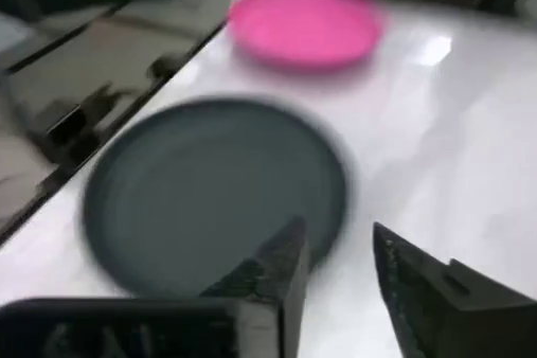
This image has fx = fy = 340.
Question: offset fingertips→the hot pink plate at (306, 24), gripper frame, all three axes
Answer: Left by 6 millimeters, up by 75 millimeters and forward by 394 millimeters.

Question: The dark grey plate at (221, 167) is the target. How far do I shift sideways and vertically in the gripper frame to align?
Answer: Left by 78 millimeters and down by 44 millimeters.

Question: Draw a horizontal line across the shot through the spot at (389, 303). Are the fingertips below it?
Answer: No.

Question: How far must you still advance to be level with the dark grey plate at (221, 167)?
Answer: 173 millimeters.

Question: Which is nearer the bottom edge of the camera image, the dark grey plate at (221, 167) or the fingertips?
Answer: The fingertips.

